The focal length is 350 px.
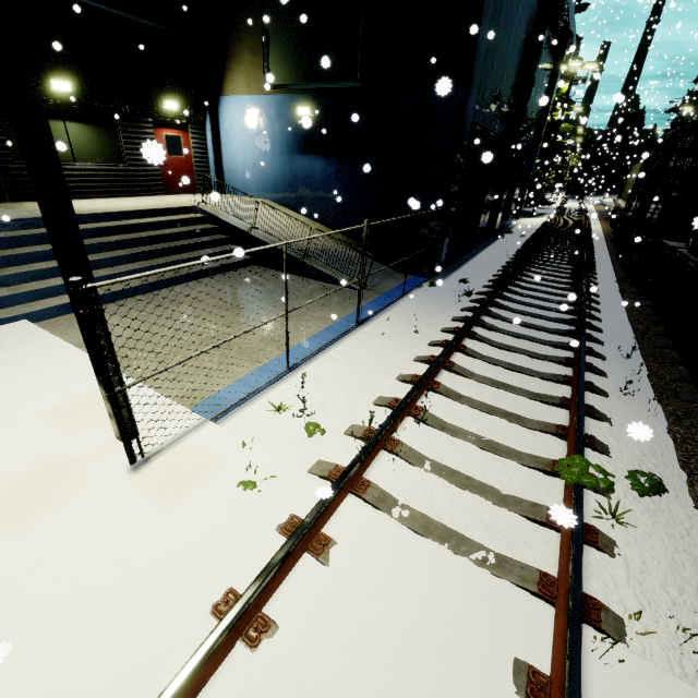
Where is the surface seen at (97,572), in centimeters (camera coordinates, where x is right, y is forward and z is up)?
(-200, 278, -177)

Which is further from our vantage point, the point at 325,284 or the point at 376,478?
the point at 325,284

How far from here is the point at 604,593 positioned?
2922mm

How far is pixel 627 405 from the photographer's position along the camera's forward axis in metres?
5.49

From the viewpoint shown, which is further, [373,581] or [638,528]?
[638,528]

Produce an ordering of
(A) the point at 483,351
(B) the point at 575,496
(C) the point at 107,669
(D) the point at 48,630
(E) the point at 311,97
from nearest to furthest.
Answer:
1. (C) the point at 107,669
2. (D) the point at 48,630
3. (B) the point at 575,496
4. (A) the point at 483,351
5. (E) the point at 311,97

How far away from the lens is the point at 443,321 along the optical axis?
798cm

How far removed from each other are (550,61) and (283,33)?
61.7 ft

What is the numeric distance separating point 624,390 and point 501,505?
3.88 metres

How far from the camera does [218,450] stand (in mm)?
3986

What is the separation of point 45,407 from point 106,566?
271cm

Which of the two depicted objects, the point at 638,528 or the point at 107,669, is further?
the point at 638,528

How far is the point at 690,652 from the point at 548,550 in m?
1.05

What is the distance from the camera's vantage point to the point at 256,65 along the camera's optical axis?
40.5 ft

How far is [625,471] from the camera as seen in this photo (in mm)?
4195

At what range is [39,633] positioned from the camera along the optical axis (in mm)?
2420

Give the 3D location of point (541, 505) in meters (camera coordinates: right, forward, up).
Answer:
(1.98, 3.59, -1.61)

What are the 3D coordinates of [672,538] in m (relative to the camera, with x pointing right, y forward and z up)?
(3.24, 3.50, -1.90)

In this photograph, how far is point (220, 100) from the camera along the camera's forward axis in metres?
13.7

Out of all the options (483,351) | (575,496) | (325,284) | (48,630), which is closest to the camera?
(48,630)

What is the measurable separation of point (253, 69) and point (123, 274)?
9.39 meters

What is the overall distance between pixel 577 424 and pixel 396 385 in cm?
245

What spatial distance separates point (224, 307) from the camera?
802 centimetres
